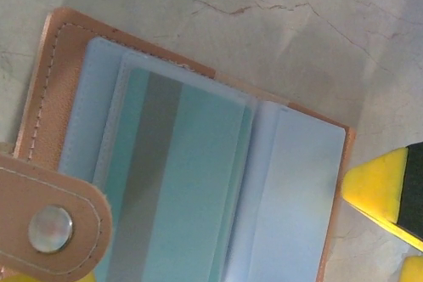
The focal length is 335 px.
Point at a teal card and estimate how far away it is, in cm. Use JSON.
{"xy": [177, 200], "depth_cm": 11.8}
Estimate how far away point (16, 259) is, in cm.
6.7
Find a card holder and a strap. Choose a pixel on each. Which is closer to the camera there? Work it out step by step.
Card holder: at (61, 72), depth ≈ 9.6 cm
Strap: at (44, 216), depth ≈ 6.8 cm
Compare the depths: 6.8 < 9.6
Closer to the camera: strap
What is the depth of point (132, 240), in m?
0.109
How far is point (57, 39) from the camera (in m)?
0.095
